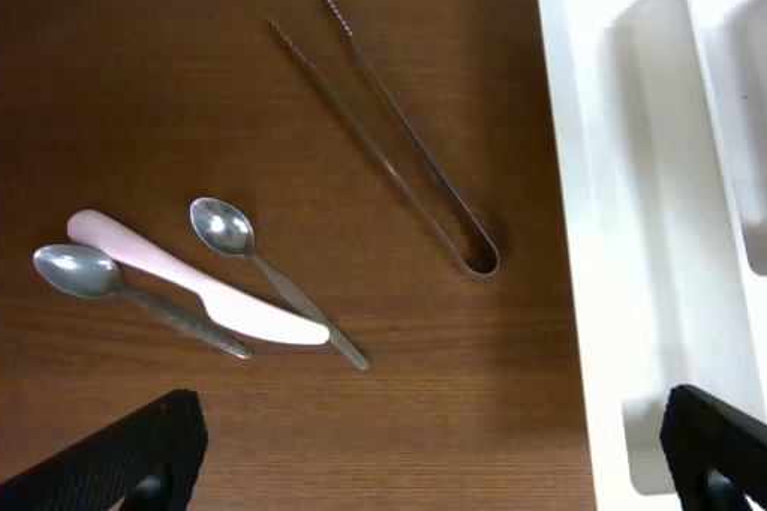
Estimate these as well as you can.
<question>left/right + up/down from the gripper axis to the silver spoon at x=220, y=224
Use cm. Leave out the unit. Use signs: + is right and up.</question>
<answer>[-12.6, -4.2]</answer>
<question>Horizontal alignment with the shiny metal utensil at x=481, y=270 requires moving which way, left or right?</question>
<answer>right</answer>
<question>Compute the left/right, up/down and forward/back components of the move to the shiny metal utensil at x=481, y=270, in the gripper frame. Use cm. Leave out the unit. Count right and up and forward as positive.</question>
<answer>[2.7, -7.5, 19.1]</answer>
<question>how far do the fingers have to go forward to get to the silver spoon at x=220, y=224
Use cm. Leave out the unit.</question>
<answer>18.7</answer>
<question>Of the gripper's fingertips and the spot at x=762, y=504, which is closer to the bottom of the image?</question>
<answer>the spot at x=762, y=504</answer>
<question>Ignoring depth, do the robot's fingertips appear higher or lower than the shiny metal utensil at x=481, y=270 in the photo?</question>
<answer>lower</answer>
